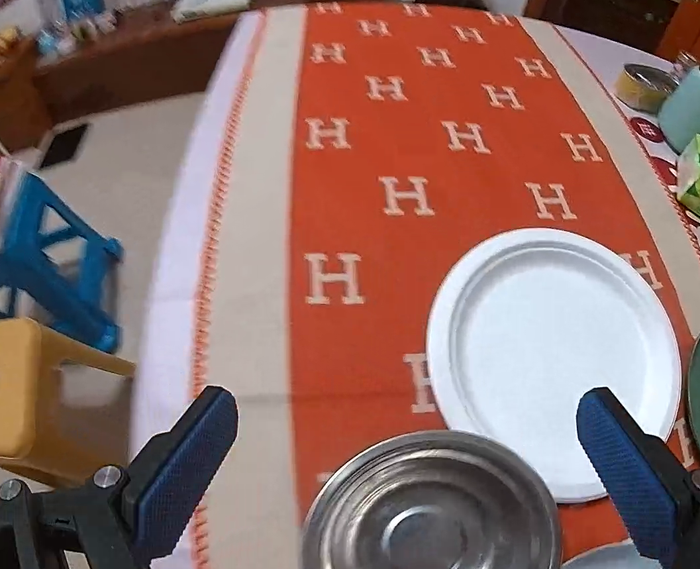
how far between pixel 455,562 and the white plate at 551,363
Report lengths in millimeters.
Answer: Roughly 175mm.
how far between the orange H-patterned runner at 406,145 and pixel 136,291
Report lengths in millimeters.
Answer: Roughly 1078mm.
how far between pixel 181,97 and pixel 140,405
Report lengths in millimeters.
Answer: Roughly 1762mm.
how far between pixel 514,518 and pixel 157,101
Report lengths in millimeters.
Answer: Roughly 2021mm.
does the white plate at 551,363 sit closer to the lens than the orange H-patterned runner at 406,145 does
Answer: yes
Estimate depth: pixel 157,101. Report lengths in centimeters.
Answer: Its depth is about 164cm.
